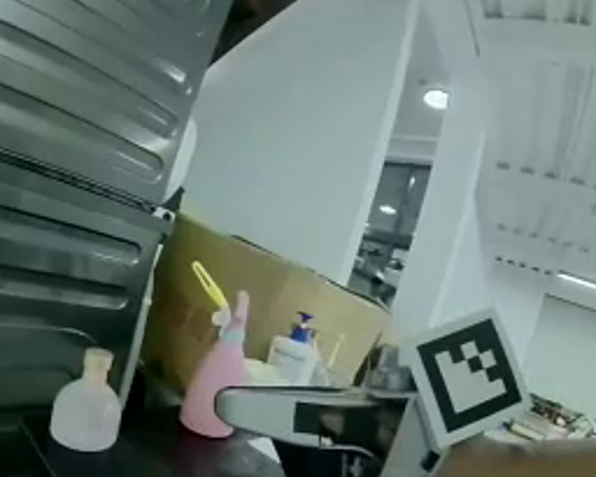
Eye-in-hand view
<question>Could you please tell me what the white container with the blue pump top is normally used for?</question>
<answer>Dispensing liquid, such as soap or lotion</answer>
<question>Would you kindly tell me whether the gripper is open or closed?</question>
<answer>I'm sorry, but it isn't clear from this view whether the gripper is open or closed.</answer>
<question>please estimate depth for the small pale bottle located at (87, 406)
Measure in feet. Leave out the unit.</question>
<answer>1.0</answer>
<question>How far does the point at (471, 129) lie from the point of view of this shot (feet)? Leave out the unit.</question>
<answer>7.3</answer>
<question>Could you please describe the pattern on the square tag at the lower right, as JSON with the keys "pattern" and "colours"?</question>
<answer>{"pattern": "blocky square marker", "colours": ["black", "white"]}</answer>
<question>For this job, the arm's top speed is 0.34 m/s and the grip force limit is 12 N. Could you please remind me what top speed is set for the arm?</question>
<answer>The arm's top speed is set to 0.34 m/s.</answer>
